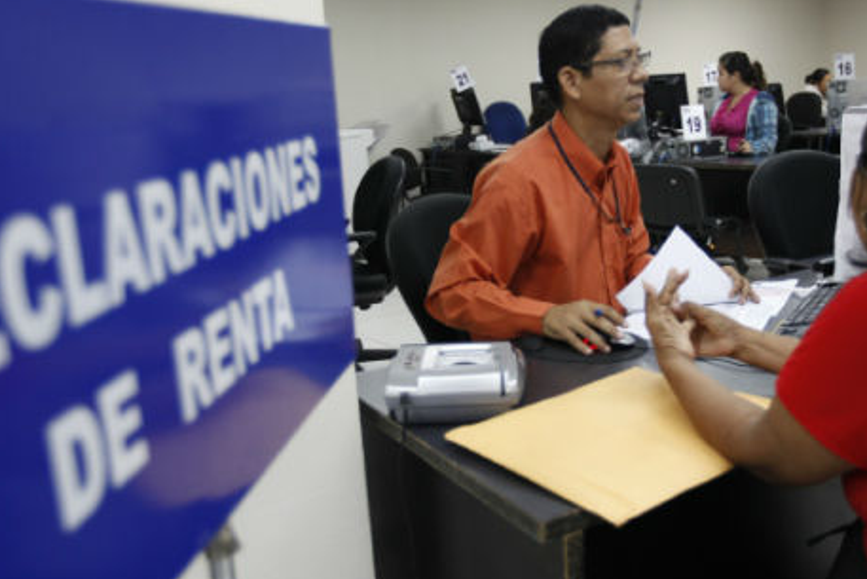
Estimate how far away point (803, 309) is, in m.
1.492
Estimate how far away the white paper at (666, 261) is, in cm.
154.9
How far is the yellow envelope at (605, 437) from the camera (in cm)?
97.3
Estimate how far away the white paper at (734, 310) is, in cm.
152.0
